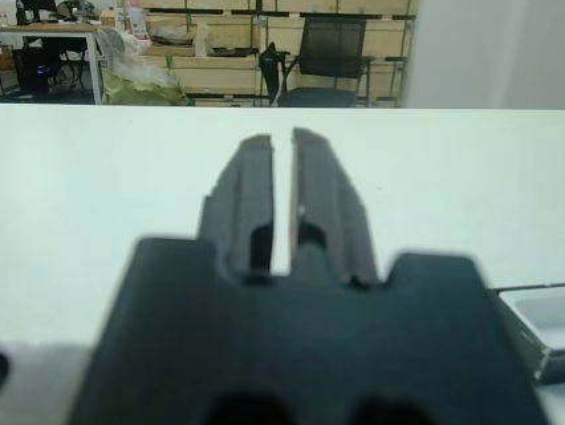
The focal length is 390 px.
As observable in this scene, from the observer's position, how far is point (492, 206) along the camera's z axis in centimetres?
36.8

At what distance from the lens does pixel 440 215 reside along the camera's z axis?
34.8cm

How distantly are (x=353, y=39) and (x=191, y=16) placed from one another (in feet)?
3.57

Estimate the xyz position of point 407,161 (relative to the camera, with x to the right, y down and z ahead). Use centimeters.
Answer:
(15.1, -6.2, 47.0)

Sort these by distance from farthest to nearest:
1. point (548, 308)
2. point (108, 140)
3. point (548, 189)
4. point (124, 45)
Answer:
point (124, 45) → point (108, 140) → point (548, 189) → point (548, 308)

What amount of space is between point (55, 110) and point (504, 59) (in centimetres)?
249.1

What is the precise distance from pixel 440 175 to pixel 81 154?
42.0 centimetres

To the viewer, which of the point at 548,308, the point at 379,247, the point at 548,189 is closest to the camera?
the point at 548,308

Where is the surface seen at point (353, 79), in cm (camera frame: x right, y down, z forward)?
(44.2, -82.9, 236.8)

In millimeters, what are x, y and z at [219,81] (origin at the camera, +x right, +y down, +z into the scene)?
(-400, -830, 2413)

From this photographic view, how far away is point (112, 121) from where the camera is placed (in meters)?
0.60

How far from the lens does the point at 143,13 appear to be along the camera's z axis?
2422mm

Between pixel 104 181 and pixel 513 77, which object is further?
pixel 513 77

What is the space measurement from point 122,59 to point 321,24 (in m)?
1.18

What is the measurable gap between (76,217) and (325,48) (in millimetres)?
2178

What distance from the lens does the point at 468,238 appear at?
31.4 cm

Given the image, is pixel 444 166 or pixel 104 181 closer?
pixel 104 181

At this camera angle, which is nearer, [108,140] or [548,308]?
[548,308]

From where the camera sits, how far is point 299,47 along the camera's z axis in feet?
7.94

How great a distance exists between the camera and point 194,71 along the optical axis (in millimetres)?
2390

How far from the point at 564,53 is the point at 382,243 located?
8.824ft

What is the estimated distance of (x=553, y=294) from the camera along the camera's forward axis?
22.3 cm

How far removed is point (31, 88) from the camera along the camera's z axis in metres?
3.15
